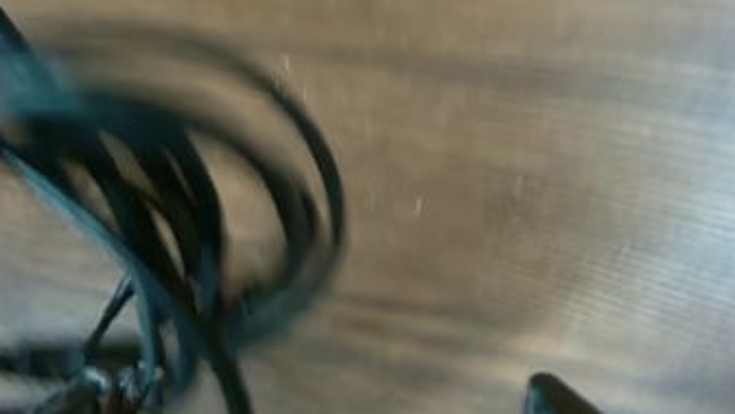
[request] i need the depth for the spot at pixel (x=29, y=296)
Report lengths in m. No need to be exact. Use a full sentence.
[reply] Seen from the camera, the spot at pixel (x=29, y=296) lies at a depth of 0.45 m.
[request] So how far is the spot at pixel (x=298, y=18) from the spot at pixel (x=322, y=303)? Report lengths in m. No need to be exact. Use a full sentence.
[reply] A string stretched from the spot at pixel (x=298, y=18) to the spot at pixel (x=322, y=303) would measure 0.13 m.
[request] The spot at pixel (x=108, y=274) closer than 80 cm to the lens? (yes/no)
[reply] yes
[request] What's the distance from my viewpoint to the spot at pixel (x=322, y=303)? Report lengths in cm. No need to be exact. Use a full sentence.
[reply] The estimated depth of the spot at pixel (x=322, y=303) from the camera is 31 cm.
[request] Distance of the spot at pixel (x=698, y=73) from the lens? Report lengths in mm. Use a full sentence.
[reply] The depth of the spot at pixel (x=698, y=73) is 220 mm.
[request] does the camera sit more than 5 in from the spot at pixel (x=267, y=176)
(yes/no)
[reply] yes
